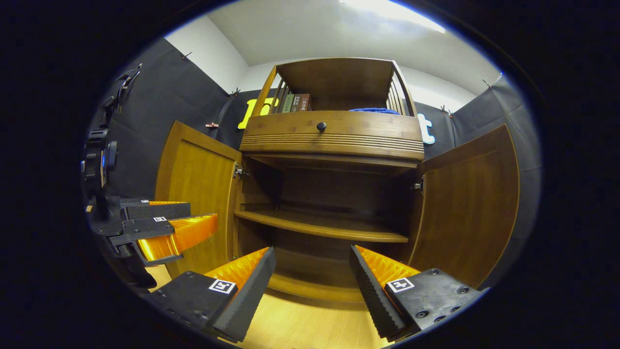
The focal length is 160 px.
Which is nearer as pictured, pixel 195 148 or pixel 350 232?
pixel 195 148

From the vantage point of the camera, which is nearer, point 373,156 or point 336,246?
point 373,156

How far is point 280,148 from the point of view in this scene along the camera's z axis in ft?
1.37

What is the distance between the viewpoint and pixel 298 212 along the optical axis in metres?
0.72

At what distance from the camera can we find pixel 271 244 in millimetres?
770

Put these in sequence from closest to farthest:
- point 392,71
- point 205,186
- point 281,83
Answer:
point 205,186
point 392,71
point 281,83

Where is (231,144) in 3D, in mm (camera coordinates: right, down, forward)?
(-557, -272, 967)

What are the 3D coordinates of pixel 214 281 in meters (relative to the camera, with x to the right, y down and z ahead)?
(-0.059, 0.072, 0.060)

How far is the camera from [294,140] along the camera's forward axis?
41.6cm

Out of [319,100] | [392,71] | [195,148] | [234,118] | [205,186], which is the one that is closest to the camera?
[195,148]

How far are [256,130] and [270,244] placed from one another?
2.140 ft

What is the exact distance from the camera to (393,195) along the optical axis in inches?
24.23

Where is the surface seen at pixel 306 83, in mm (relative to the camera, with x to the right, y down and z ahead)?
(-23, -591, 703)

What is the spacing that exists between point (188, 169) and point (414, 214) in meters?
0.56

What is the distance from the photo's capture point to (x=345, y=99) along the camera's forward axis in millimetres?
797

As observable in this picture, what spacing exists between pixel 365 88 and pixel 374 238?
79.8cm

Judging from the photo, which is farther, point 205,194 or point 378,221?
point 378,221

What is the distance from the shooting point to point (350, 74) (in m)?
0.58

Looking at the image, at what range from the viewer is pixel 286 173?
801mm

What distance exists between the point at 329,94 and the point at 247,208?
0.80 metres

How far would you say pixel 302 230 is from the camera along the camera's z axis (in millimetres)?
410

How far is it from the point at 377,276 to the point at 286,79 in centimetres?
93.6

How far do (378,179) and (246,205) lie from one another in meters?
0.61
